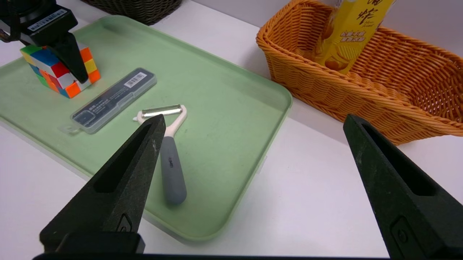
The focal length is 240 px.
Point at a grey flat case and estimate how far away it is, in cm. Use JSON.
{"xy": [113, 99], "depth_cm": 31.2}
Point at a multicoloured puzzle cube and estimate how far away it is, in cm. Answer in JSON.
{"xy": [60, 68], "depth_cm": 28.9}
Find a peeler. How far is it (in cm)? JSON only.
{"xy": [170, 155], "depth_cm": 26.7}
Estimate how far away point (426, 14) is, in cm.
36.1
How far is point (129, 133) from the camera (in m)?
0.302
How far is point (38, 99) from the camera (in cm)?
31.6
